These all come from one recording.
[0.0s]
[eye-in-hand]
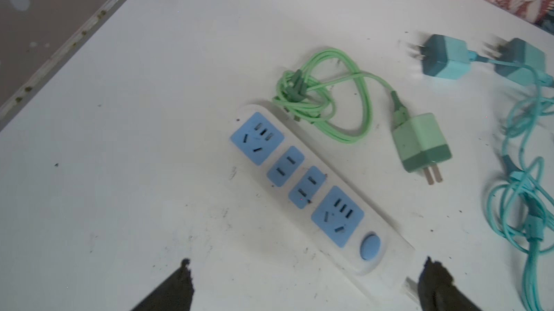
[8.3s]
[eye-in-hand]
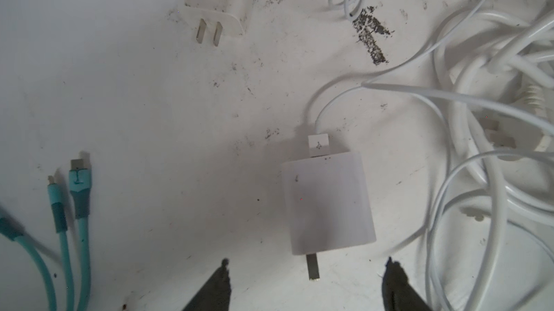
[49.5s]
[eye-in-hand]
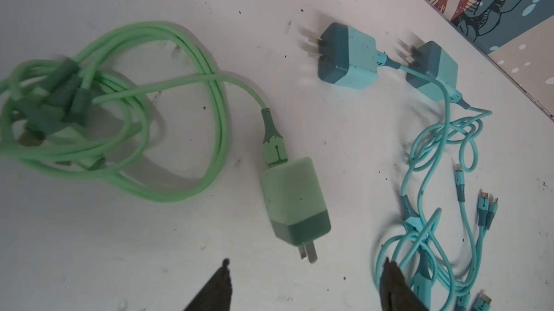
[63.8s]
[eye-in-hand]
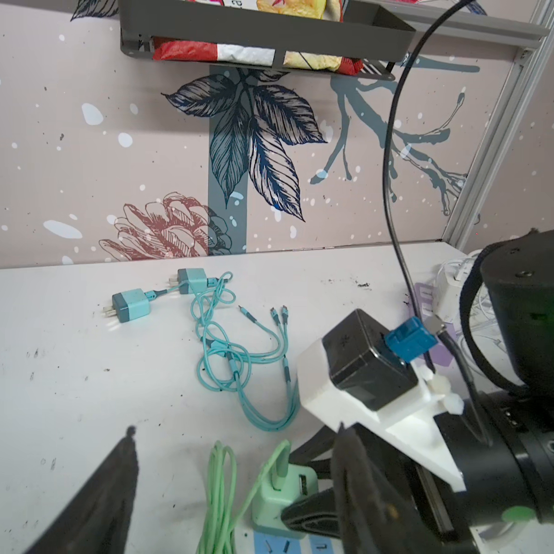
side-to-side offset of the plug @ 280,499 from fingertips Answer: 1.3 in to the right
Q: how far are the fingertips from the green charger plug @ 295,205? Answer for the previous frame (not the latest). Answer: about 1.7 in
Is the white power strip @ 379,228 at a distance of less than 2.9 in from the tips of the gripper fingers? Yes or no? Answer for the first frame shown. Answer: no
